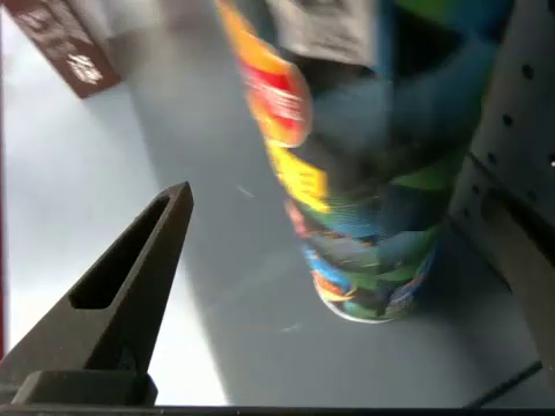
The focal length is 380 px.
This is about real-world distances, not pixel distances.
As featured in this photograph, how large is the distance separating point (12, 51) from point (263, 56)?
1.775 ft

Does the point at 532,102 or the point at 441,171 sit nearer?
the point at 441,171

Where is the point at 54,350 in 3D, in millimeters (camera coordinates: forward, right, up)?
(72, -40, -26)

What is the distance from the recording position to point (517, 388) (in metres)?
0.20

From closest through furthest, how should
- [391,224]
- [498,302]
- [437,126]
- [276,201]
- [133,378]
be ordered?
[133,378] → [437,126] → [391,224] → [498,302] → [276,201]

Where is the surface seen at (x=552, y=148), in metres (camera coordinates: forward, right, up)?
(0.157, 0.122, 0.026)

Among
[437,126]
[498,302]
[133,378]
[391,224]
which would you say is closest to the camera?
[133,378]

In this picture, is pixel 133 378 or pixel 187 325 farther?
pixel 187 325

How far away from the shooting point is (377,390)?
214mm

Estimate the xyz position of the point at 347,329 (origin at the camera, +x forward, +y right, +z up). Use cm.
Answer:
(23.5, 4.4, -7.6)

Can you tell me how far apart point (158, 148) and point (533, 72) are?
29.6 centimetres

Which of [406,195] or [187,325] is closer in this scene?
[406,195]

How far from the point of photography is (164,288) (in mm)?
103

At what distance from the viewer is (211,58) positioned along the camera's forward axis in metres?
0.42

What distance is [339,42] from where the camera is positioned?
0.259ft

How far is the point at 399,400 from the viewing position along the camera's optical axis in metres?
0.21

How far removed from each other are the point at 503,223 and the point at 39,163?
0.39 meters

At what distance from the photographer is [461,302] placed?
225mm

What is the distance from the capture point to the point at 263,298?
10.05 inches

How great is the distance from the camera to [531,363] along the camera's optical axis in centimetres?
20.1

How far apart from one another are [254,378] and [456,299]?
0.434 ft

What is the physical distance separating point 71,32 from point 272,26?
1.055 ft

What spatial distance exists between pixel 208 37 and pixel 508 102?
0.36 m
